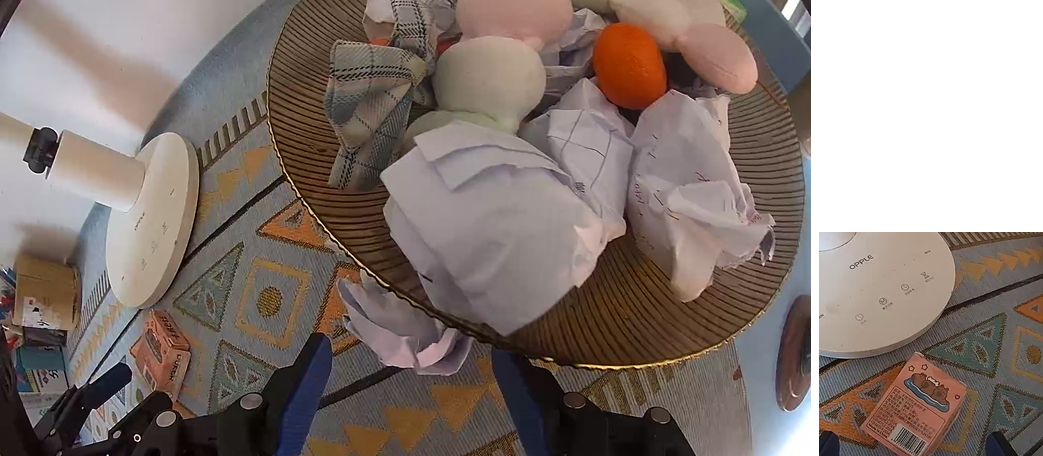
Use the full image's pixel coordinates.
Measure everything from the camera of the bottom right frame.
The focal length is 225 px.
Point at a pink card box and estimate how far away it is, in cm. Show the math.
Pixel: (915, 410)
Edges: (889, 449), (944, 372)
Apparent span = √((944 − 889)² + (449 − 372)²) = 95 px
Physical span ≈ 5.5 cm
Depth = focal length × physical span ÷ apparent span = 225 × 5.5 ÷ 95 = 13.0 cm
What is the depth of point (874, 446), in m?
0.137
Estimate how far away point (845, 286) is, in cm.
14.3
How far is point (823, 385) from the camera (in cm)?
14.1
